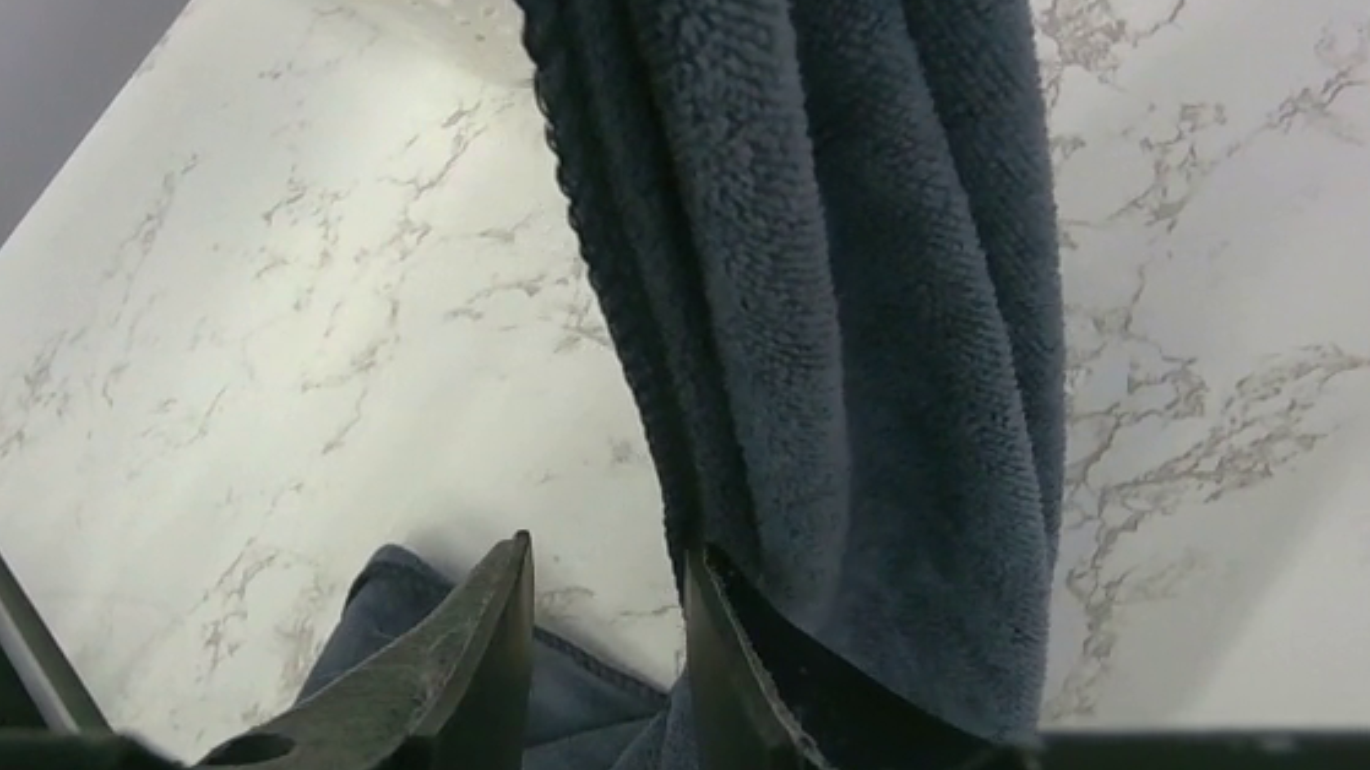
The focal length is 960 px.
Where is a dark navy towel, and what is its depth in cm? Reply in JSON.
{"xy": [778, 33], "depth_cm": 10.6}
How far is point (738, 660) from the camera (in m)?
0.097
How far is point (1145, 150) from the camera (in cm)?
28.2
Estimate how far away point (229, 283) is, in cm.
42.5
